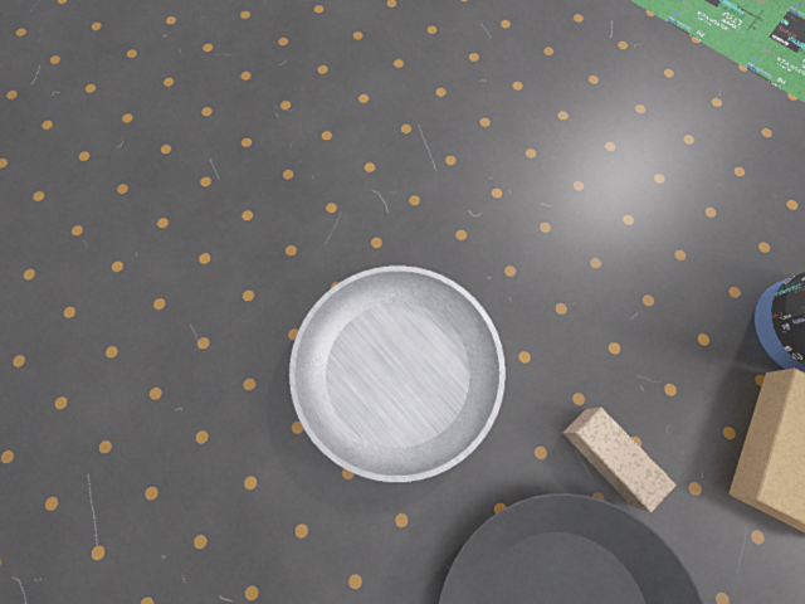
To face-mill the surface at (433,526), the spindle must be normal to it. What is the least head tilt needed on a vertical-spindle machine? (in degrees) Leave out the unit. 0
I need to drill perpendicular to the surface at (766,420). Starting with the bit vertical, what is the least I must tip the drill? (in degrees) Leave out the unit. 90
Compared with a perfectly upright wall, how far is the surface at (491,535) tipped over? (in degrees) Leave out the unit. 50
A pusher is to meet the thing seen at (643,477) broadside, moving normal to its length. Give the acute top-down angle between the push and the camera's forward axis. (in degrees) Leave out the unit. 49
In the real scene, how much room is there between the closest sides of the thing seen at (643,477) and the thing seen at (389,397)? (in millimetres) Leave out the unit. 46
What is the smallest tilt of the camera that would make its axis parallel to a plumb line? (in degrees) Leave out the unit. 16
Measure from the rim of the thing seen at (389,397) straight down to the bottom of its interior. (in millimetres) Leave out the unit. 23
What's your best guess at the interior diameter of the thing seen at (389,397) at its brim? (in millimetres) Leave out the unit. 124
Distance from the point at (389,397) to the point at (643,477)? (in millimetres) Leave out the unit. 155
